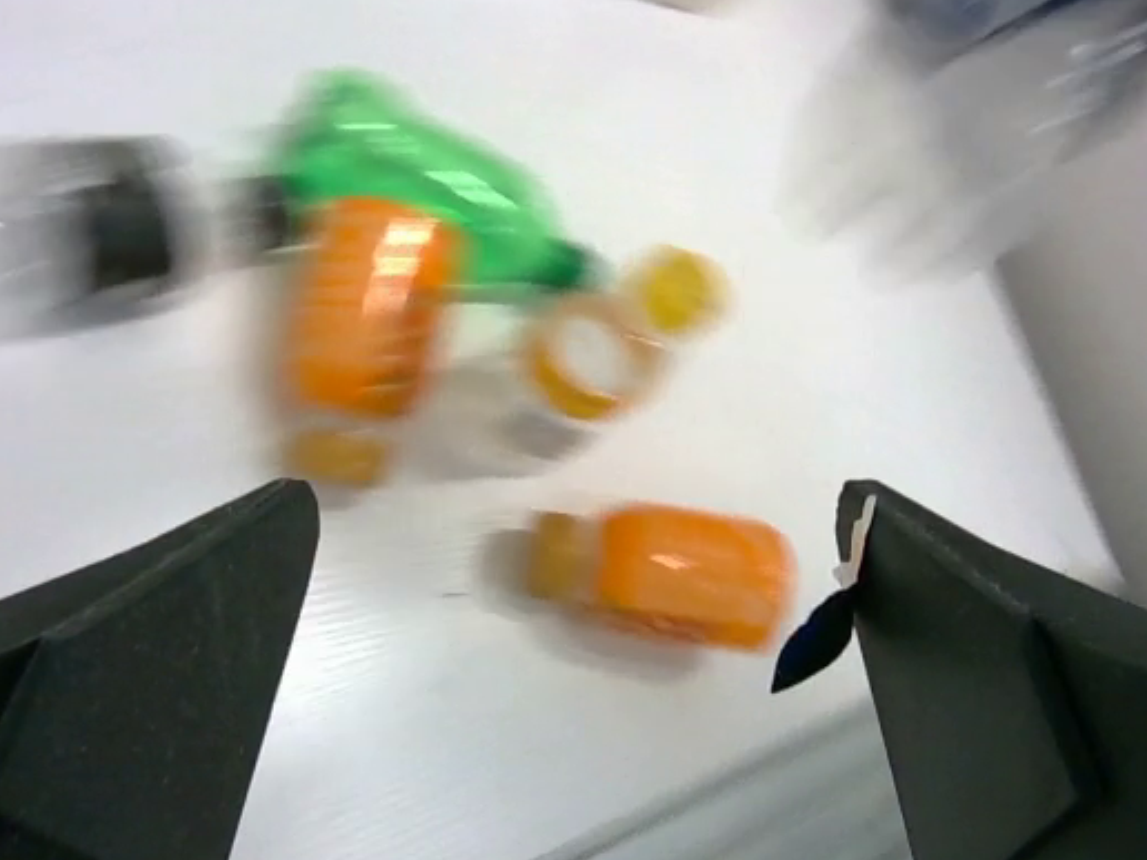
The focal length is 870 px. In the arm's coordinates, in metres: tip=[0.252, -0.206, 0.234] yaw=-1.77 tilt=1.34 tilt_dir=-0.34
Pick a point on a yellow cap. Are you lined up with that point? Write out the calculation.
Yellow cap: pixel (679, 285)
Where the gripper would land if lowered vertically: (282, 657)
Gap right in the picture ≈ 0.098 m
Gap up in the picture ≈ 0.127 m
Picture right, in the arm's axes = (cos(yaw), sin(yaw)) = (cos(-1.77), sin(-1.77)) = (-0.198, -0.980)
Picture up, in the arm's axes = (-sin(yaw), cos(yaw)) = (0.980, -0.198)
Move = gap right · picture right + gap up · picture up = 0.098 · (-0.198, -0.980) + 0.127 · (0.980, -0.198) = (0.105, -0.121) m
Goal = tip + move = (0.252, -0.206) + (0.105, -0.121) = (0.357, -0.327) m
Length of the move = √(0.105² + (-0.121)²) = 0.160 m
Lined up (within 0.02 m)? 0.160 ≥ 0.02, so no
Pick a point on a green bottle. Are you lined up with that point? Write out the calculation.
Green bottle: pixel (358, 141)
Where the gripper would land if lowered vertically: (282, 657)
Gap right in the picture ≈ -0.008 m, ignoring height (the point only appears right of the landing spot because of the viewpoint)
Gap up in the picture ≈ 0.222 m
Picture right, in the arm's axes = (cos(yaw), sin(yaw)) = (cos(-1.77), sin(-1.77)) = (-0.198, -0.980)
Picture up, in the arm's axes = (-sin(yaw), cos(yaw)) = (0.980, -0.198)
Move = gap right · picture right + gap up · picture up = -0.008 · (-0.198, -0.980) + 0.222 · (0.980, -0.198) = (0.219, -0.036) m
Goal = tip + move = (0.252, -0.206) + (0.219, -0.036) = (0.471, -0.242) m
Length of the move = √(0.219² + (-0.036)²) = 0.222 m
Lined up (within 0.02 m)? 0.222 ≥ 0.02, so no
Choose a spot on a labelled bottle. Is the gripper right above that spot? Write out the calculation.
Labelled bottle: pixel (590, 356)
Where the gripper would land if lowered vertically: (282, 657)
Gap right in the picture ≈ 0.089 m
Gap up in the picture ≈ 0.118 m
Picture right, in the arm's axes = (cos(yaw), sin(yaw)) = (cos(-1.77), sin(-1.77)) = (-0.198, -0.980)
Picture up, in the arm's axes = (-sin(yaw), cos(yaw)) = (0.980, -0.198)
Move = gap right · picture right + gap up · picture up = 0.089 · (-0.198, -0.980) + 0.118 · (0.980, -0.198) = (0.098, -0.111) m
Goal = tip + move = (0.252, -0.206) + (0.098, -0.111) = (0.350, -0.317) m
Length of the move = √(0.098² + (-0.111)²) = 0.148 m
Lined up (within 0.02 m)? 0.148 ≥ 0.02, so no
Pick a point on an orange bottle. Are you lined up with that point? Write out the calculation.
Orange bottle: pixel (659, 570)
Where the gripper would land if lowered vertically: (282, 657)
Gap right in the picture ≈ 0.141 m
Gap up in the picture ≈ 0.041 m
Picture right, in the arm's axes = (cos(yaw), sin(yaw)) = (cos(-1.77), sin(-1.77)) = (-0.198, -0.980)
Picture up, in the arm's axes = (-sin(yaw), cos(yaw)) = (0.980, -0.198)
Move = gap right · picture right + gap up · picture up = 0.141 · (-0.198, -0.980) + 0.041 · (0.980, -0.198) = (0.012, -0.146) m
Goal = tip + move = (0.252, -0.206) + (0.012, -0.146) = (0.264, -0.352) m
Length of the move = √(0.012² + (-0.146)²) = 0.146 m
Lined up (within 0.02 m)? 0.146 ≥ 0.02, so no
